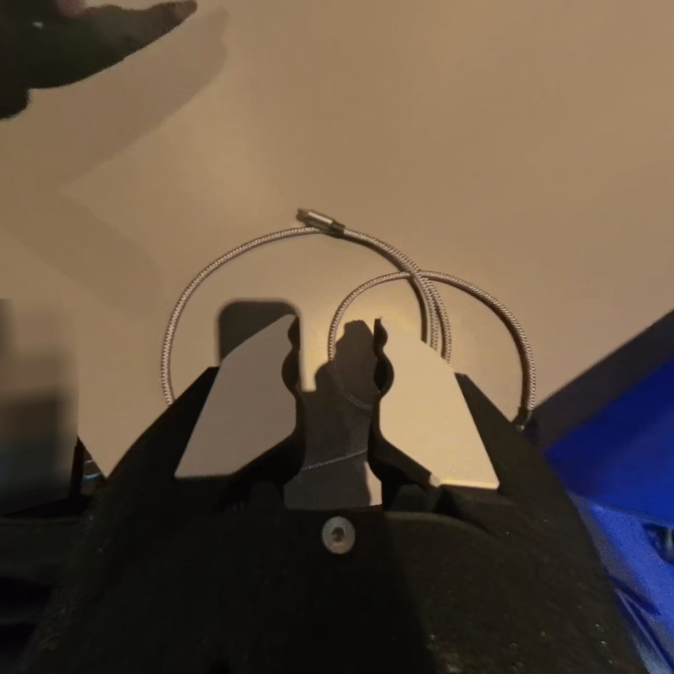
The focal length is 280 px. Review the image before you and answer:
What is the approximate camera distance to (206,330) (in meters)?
0.171

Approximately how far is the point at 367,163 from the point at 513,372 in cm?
16.4

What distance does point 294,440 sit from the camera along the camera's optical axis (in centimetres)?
7.2

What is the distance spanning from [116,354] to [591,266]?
30.5 centimetres

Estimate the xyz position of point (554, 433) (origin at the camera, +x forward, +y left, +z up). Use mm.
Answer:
(180, -138, -61)

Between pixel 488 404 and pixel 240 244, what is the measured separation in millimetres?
160

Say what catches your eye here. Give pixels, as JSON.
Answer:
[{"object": "cable", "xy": [368, 239]}]

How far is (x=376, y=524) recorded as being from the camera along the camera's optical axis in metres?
0.050

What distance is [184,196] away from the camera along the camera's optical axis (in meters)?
0.175

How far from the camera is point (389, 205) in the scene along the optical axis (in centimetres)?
18.2

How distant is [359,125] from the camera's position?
184mm

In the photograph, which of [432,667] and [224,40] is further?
[224,40]

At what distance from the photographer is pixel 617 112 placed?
194 mm

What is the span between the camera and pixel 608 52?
19.6 centimetres

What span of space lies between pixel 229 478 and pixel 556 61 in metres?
0.309

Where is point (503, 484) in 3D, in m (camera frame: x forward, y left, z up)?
(0.060, -0.036, -0.031)

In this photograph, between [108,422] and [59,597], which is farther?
[108,422]

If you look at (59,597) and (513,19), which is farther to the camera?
(513,19)
